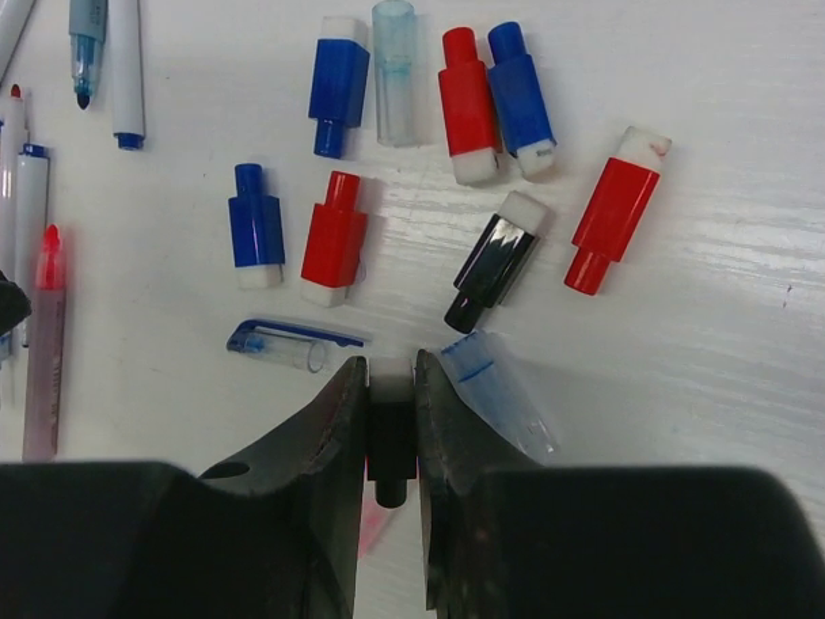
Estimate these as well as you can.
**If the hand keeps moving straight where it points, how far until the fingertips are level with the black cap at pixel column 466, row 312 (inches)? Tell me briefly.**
Roughly 0.4 inches.

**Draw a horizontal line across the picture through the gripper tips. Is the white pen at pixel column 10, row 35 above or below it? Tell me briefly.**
The white pen at pixel column 10, row 35 appears above the gripper tips in the picture.

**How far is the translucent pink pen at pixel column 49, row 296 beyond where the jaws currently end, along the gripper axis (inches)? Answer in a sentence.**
That'd be 2.2 inches.

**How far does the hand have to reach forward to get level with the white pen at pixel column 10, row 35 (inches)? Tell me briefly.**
About 5.5 inches.

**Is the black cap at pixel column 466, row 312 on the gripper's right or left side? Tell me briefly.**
Should be right.

